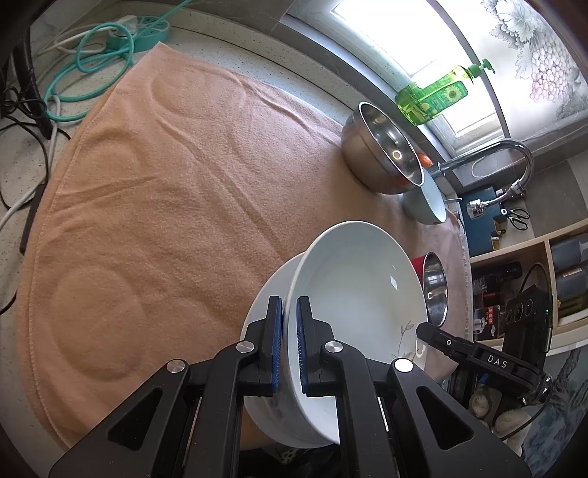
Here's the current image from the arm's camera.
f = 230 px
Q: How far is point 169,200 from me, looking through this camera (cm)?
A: about 16.2 centimetres
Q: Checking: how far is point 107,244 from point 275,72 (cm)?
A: about 40.9 centimetres
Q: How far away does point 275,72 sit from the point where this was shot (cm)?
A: about 34.2 centimetres
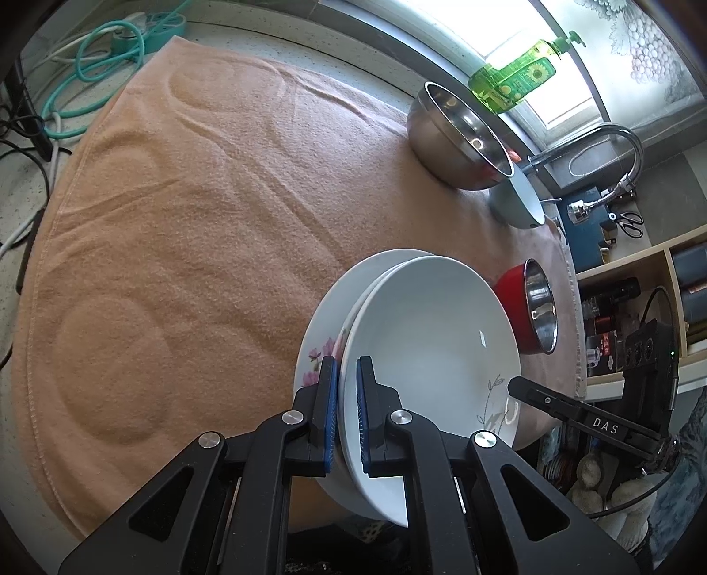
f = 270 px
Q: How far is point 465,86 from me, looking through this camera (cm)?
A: about 37.4 centimetres
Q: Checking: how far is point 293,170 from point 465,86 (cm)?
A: about 44.5 centimetres
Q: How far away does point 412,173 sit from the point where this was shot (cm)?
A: about 26.2 centimetres
